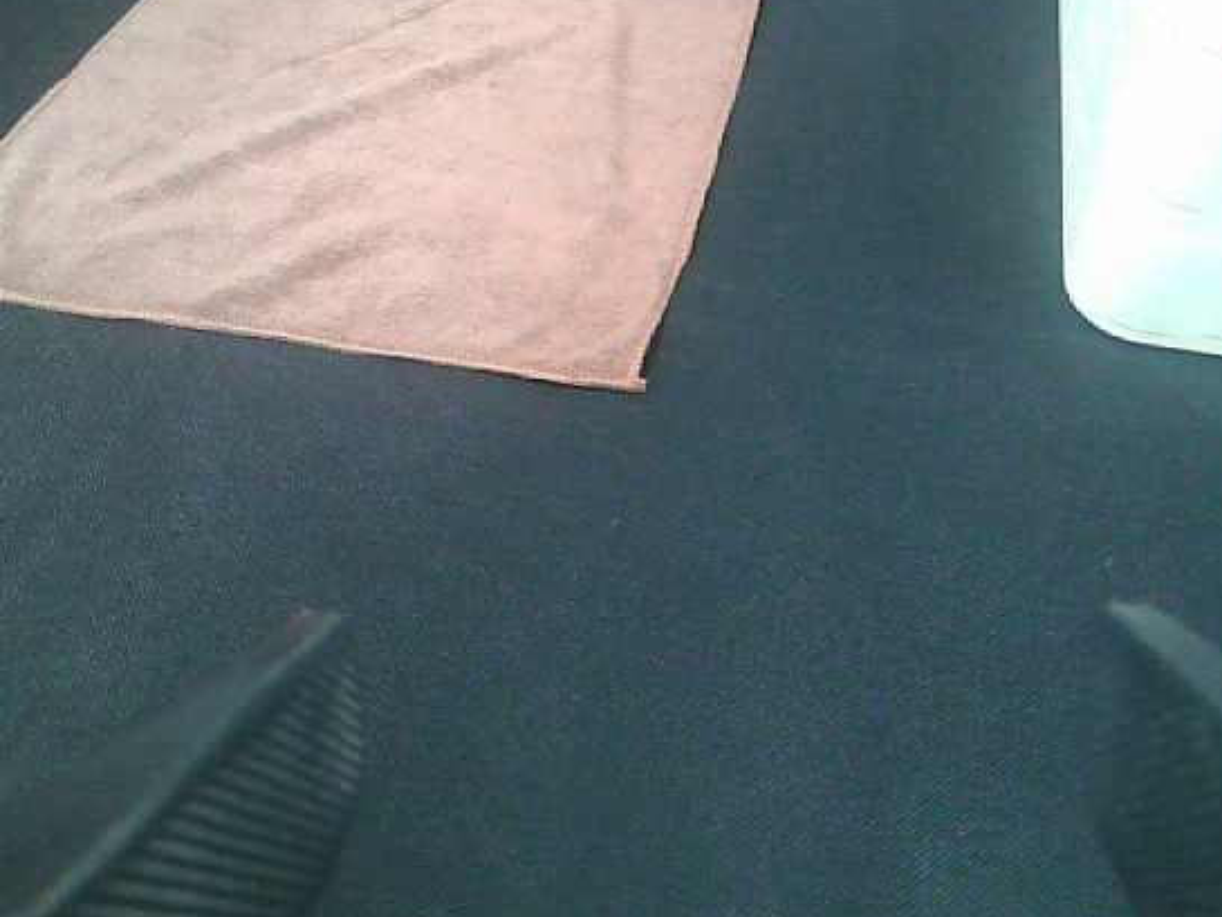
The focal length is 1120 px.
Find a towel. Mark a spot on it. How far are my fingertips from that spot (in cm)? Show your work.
Where the fingertips would meet: pixel (719, 690), depth: about 12.0 cm
Towel: pixel (393, 135), depth: about 55.2 cm
Forward = object depth - fingertip depth = 55.2 - 12.0 = 43.2 cm
Right of the fingertips: about -15.9 cm
Down from the fingertips: about -16.0 cm
Distance = sqrt(forward^2 + right^2 + down^2) = sqrt(43.2^2 + (-15.9)^2 + (-16.0)^2) = 48.7 cm
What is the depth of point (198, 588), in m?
0.395
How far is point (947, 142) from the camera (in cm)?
56.7
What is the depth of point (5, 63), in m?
0.576
